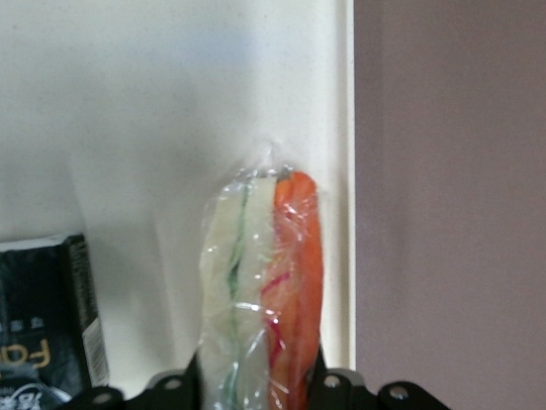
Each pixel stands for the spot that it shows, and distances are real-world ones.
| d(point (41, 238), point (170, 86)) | 0.086 m. |
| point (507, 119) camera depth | 0.190 m. |
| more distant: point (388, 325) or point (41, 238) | Point (388, 325). |
